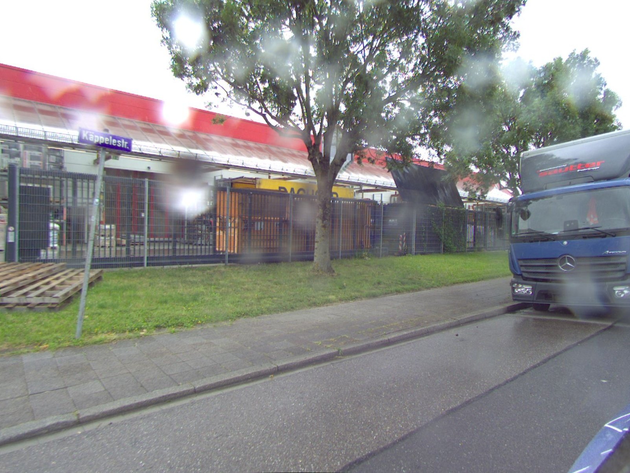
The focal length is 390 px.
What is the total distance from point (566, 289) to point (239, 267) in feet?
27.4

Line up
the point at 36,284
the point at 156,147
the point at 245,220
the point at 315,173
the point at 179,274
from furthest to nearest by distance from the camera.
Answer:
1. the point at 156,147
2. the point at 245,220
3. the point at 315,173
4. the point at 179,274
5. the point at 36,284

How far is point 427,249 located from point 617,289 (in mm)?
12853

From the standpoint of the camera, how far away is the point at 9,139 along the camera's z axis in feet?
51.7

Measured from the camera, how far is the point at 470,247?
22.7 meters

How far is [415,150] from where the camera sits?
1159cm

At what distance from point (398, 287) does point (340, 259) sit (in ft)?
16.5

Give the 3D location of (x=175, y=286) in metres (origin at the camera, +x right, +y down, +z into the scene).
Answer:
(-3.05, 1.05, 8.46)

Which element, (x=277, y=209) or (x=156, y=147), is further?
(x=156, y=147)

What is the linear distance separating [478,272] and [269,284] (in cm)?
772

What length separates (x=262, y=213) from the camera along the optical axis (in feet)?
46.1

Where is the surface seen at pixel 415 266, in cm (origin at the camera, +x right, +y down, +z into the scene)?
(363, 104, 1430)

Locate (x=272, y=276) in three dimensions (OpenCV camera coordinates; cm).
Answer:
(-113, 102, 1042)

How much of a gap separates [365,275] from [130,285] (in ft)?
21.0

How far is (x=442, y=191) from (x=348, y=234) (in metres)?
8.72

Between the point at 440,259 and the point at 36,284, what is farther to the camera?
the point at 440,259

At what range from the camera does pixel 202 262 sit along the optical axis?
11916 millimetres

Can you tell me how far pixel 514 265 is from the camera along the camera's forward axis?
321 inches

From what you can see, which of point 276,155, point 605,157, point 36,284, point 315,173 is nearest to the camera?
point 36,284

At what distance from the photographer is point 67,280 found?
7246 mm

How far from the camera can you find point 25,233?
9.08m

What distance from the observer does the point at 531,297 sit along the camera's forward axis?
311 inches
